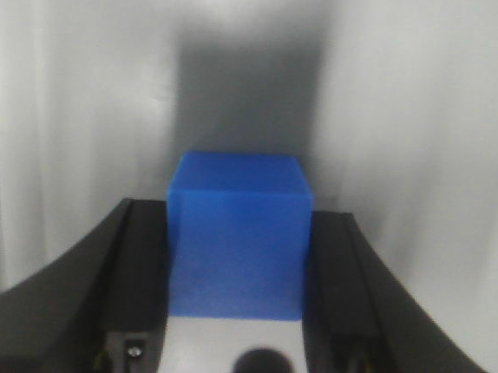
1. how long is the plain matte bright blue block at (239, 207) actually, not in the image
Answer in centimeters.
4.8 centimeters
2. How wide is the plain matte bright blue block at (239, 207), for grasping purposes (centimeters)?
3.4 centimeters
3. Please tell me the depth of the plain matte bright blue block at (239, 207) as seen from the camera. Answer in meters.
0.102 meters
